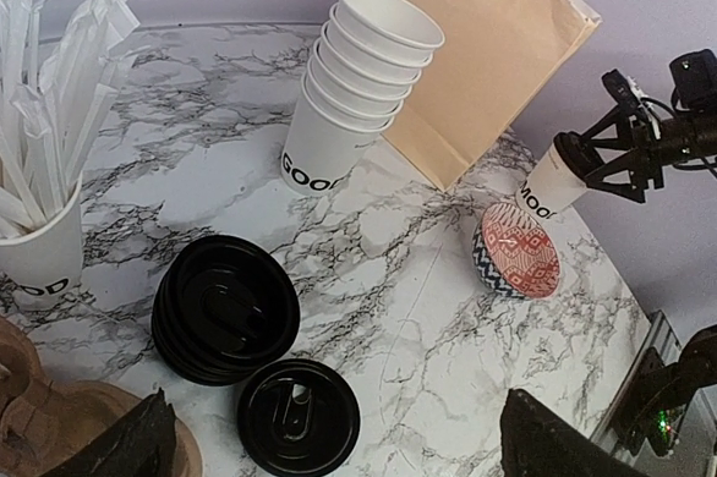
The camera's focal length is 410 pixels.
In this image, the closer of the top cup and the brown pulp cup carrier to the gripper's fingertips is the brown pulp cup carrier.
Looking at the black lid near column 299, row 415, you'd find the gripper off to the right in this shot.
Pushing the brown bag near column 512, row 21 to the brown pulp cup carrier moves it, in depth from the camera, closer
